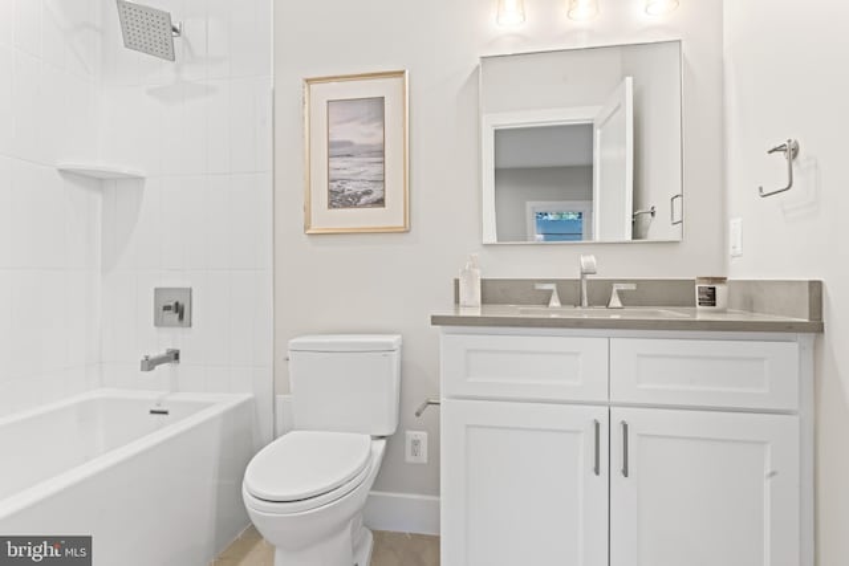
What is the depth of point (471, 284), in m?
1.734
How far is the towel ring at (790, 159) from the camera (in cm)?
124.5
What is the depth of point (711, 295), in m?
1.535
